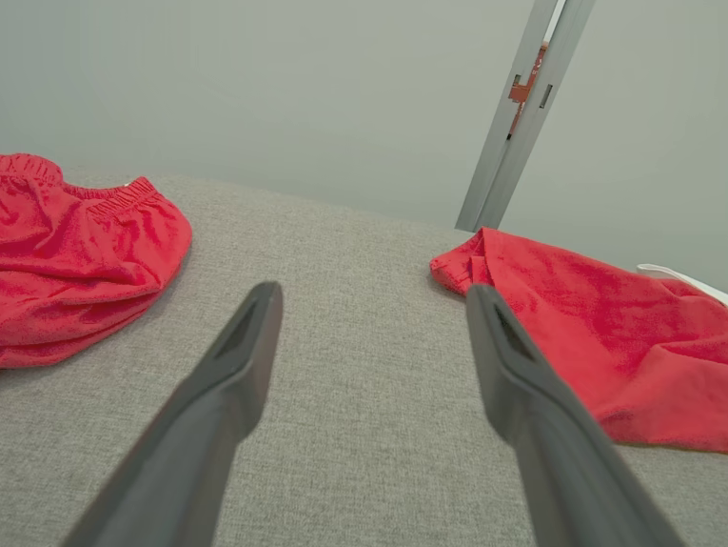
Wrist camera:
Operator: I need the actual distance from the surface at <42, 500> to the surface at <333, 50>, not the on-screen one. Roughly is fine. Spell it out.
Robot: sixty-three centimetres
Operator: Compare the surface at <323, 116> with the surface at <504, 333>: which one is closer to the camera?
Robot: the surface at <504, 333>
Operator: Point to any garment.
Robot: <683, 366>
